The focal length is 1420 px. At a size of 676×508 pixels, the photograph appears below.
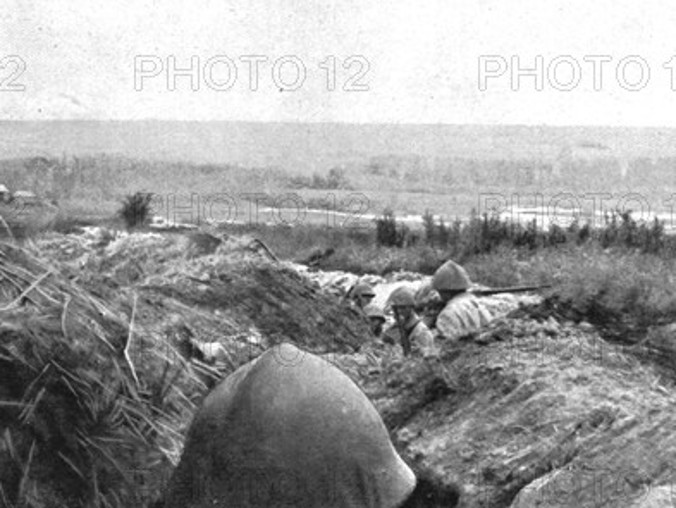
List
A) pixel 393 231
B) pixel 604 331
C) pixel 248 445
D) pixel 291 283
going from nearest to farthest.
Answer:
pixel 248 445 → pixel 291 283 → pixel 604 331 → pixel 393 231

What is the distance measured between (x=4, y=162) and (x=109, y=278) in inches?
187

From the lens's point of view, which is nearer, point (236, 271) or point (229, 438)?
point (229, 438)

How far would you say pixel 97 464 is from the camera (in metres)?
3.74

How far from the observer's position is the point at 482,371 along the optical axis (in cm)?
647

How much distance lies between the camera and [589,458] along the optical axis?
4.89 metres

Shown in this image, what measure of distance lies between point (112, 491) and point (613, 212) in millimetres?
20635

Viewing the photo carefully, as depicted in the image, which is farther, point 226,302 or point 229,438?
point 226,302

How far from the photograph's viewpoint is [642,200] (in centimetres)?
2692

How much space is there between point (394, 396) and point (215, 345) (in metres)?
2.01

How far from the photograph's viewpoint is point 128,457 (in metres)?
3.77

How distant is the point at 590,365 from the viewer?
253 inches

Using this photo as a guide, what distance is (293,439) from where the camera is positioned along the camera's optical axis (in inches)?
112

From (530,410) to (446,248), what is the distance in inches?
700

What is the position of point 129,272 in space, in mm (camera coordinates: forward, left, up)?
(6311, 930, -85)

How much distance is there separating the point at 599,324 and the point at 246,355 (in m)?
8.76

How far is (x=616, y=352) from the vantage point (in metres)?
7.26

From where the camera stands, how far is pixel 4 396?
3.70 meters

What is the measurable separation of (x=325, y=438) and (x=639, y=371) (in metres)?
4.25

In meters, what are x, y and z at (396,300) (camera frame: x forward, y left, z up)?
(13.90, -0.57, -0.46)

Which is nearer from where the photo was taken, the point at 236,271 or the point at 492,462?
the point at 492,462

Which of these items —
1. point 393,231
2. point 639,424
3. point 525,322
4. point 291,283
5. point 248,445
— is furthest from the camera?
point 393,231

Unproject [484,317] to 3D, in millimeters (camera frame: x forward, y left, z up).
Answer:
(13375, -1376, -599)
